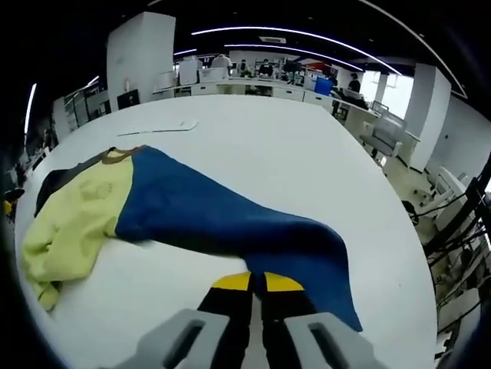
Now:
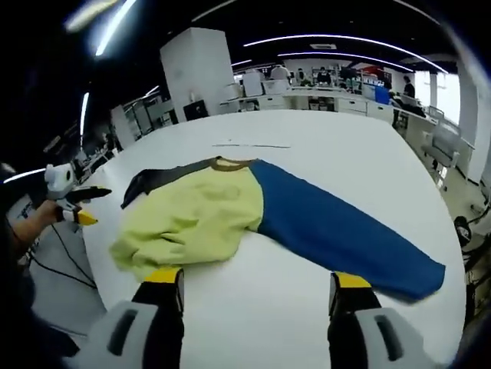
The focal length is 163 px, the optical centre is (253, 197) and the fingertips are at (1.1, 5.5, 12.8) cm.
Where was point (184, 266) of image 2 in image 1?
[60, 283]
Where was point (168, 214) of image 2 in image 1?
[52, 222]
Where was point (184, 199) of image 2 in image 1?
[69, 202]
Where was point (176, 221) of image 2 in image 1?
[56, 229]
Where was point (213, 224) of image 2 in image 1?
[72, 231]
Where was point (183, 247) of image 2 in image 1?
[48, 262]
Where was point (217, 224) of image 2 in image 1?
[76, 231]
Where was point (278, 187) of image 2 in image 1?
[152, 177]
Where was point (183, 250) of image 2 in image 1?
[47, 267]
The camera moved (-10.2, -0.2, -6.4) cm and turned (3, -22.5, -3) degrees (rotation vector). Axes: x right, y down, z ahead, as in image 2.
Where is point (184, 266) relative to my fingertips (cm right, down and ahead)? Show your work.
Match in image 1: (60, 283)
Lens distortion: too large to triangulate
Depth: about 20.1 cm
Right of the camera: about -9.8 cm
Down from the camera: about 9.8 cm
Offset = (right, down, depth) - fingertips = (-9.8, 9.8, 20.1) - (1.1, 5.5, 12.8) = (-10.9, 4.3, 7.3) cm
Between the fingers? no
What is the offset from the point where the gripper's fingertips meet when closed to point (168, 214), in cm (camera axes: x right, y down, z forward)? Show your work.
Match in image 1: (52, 222)
Lens distortion: too large to triangulate
Depth: about 27.9 cm
Right of the camera: about -16.3 cm
Down from the camera: about 3.3 cm
Offset = (right, down, depth) - fingertips = (-16.3, 3.3, 27.9) - (1.1, 5.5, 12.8) = (-17.4, -2.2, 15.1) cm
Between the fingers? no
